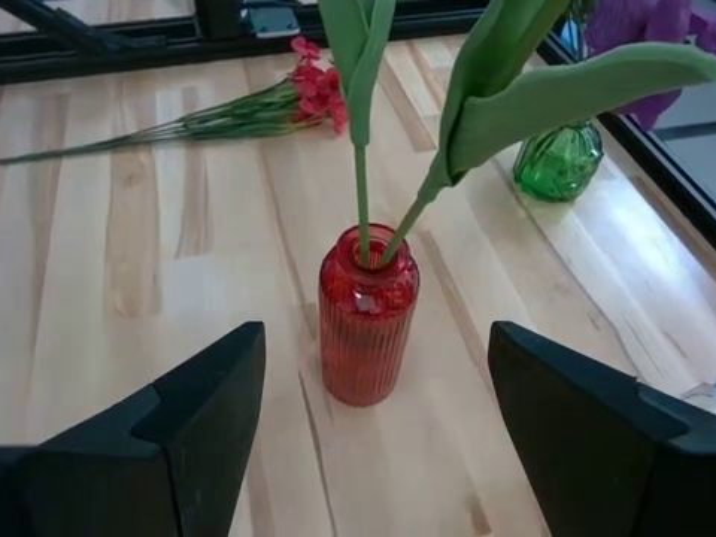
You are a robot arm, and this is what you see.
[request] From where this photo was taken, how far away is the spot at pixel [87, 67]?
Options: 130.2 cm | 51.4 cm | 207.2 cm | 81.9 cm
[reply] 51.4 cm
[request] how far away is the spot at pixel [609, 422] from the camera in this shot
Options: 6.9 cm | 13.2 cm | 3.6 cm
[reply] 6.9 cm
[request] In this picture, how far from the camera is the spot at pixel [325, 76]?
Options: 113.4 cm | 46.7 cm | 72.8 cm | 30.0 cm
[reply] 46.7 cm
[request] Quick one: depth of the spot at pixel [99, 293]?
Options: 51.4 cm | 35.7 cm | 74.0 cm | 106.5 cm
[reply] 35.7 cm
